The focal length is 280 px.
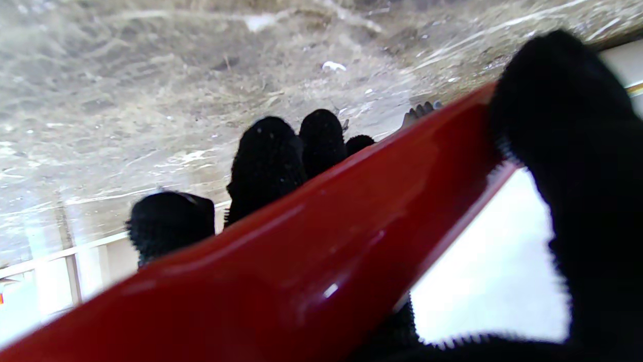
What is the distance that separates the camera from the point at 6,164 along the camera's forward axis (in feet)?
0.382

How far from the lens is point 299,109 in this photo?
0.519 feet

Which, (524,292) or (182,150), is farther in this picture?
(524,292)

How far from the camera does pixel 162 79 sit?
9.3 cm

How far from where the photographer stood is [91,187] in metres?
0.184

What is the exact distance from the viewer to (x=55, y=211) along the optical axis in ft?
0.712

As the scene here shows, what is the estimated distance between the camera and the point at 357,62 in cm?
12.3

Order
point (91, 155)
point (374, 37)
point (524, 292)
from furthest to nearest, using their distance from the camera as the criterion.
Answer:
point (524, 292)
point (91, 155)
point (374, 37)

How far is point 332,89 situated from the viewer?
145 mm

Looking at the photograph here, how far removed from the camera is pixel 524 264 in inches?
23.40

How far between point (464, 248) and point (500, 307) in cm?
13.2

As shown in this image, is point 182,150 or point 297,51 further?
point 182,150

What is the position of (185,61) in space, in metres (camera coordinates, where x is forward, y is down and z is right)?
(0.087, -0.038, -0.043)

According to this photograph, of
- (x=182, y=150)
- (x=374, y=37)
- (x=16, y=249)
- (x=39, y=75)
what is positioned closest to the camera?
(x=39, y=75)

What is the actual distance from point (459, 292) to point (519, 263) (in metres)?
0.139

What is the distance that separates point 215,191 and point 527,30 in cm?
32.2

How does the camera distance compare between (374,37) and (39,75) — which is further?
(374,37)

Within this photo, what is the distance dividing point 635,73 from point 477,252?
476 millimetres

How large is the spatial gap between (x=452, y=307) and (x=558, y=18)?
0.578 m

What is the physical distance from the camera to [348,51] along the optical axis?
0.111 metres

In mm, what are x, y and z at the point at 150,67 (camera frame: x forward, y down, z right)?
(85, -35, -53)

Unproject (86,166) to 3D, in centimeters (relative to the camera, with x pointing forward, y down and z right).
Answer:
(14.7, -0.8, -12.8)

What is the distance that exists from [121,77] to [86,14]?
2.7 centimetres
